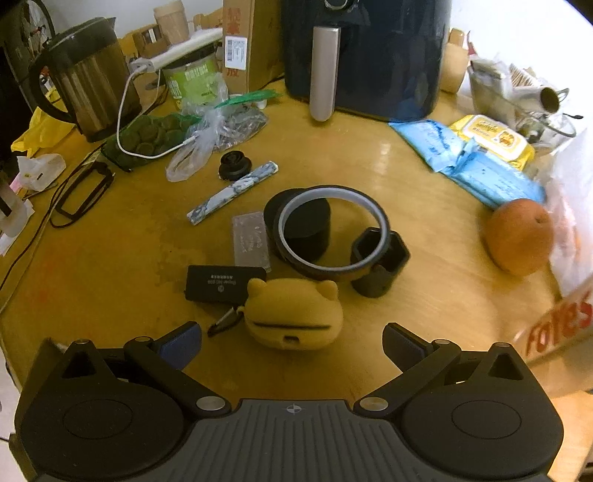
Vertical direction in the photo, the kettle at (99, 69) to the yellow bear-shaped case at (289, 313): down.
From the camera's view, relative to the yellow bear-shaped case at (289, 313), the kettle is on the left.
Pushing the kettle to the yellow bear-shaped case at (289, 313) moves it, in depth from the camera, closer
